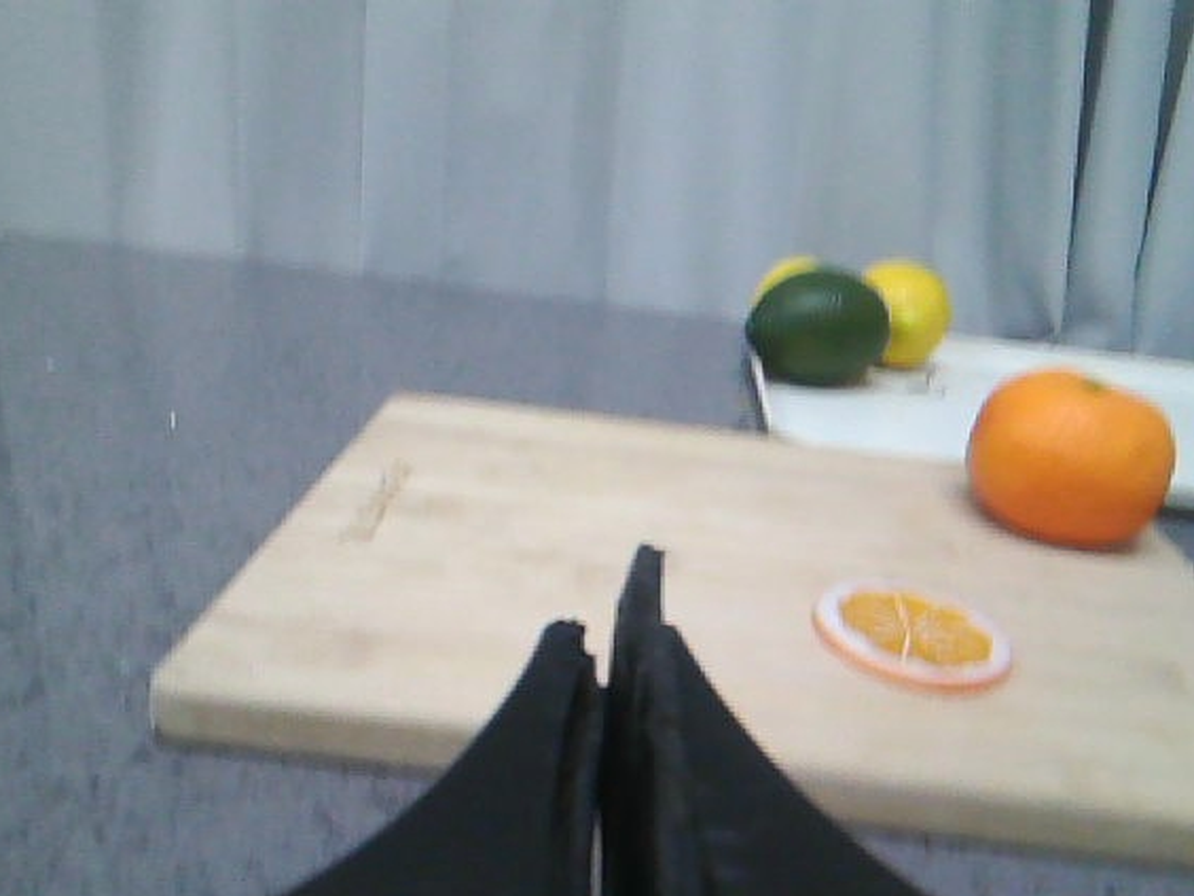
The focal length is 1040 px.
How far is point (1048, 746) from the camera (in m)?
0.274
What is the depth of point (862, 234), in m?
0.769
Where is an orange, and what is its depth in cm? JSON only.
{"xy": [1070, 450], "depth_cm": 38.1}
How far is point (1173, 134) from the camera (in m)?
0.738
